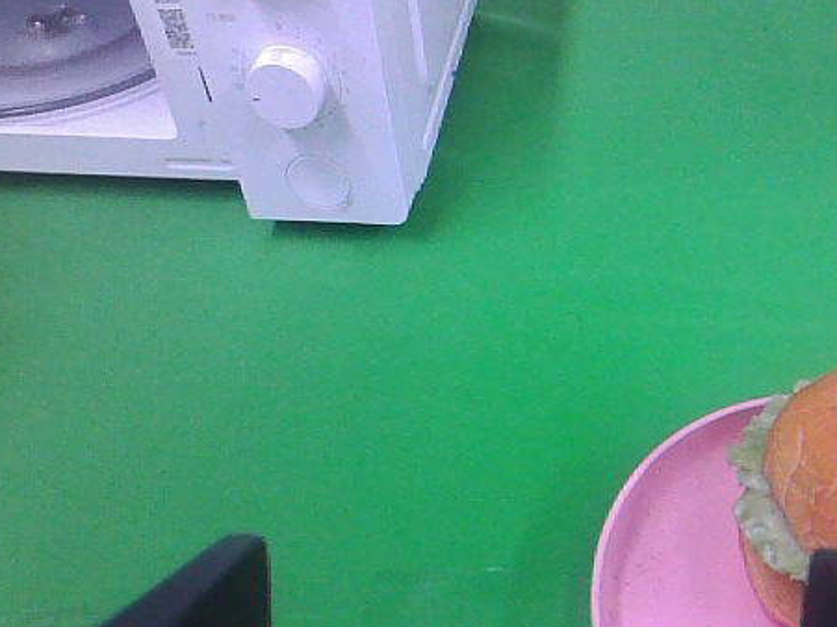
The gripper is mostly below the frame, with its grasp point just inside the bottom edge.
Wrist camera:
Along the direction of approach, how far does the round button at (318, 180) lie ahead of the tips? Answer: 40.4 centimetres
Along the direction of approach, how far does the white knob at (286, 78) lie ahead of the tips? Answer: 35.9 centimetres
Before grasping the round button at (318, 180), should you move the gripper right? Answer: No
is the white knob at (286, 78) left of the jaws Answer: Yes
